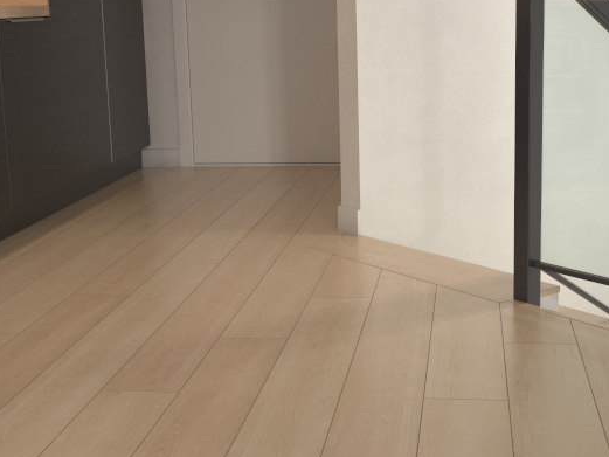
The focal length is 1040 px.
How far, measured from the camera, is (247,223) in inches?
158

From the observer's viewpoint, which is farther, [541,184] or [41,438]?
[541,184]

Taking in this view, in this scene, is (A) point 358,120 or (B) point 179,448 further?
(A) point 358,120

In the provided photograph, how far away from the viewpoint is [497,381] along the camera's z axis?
2307mm

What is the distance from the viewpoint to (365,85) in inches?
144

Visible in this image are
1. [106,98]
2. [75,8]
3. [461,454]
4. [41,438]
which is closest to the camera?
[461,454]

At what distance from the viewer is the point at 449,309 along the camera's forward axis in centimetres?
285

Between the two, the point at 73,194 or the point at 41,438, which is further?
the point at 73,194

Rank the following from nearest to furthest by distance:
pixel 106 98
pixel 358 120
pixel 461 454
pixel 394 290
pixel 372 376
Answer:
pixel 461 454
pixel 372 376
pixel 394 290
pixel 358 120
pixel 106 98

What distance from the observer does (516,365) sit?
2405mm

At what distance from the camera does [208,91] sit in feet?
17.6

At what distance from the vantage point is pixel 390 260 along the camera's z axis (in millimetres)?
3393

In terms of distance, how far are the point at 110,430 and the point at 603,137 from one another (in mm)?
1403

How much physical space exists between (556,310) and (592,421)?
989mm

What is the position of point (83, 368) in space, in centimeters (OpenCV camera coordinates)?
(-52, 33, 248)

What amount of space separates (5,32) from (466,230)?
6.22 ft

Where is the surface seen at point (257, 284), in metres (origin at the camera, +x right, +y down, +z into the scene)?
(-0.14, 0.17, 3.16)

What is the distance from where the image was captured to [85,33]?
14.9 ft

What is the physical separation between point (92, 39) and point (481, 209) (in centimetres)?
189

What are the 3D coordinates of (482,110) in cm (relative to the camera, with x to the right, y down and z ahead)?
(70, -46, 403)

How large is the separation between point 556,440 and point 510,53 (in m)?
2.37

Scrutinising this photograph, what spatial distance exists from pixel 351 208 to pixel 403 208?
0.22 m

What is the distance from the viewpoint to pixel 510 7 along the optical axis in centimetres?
403
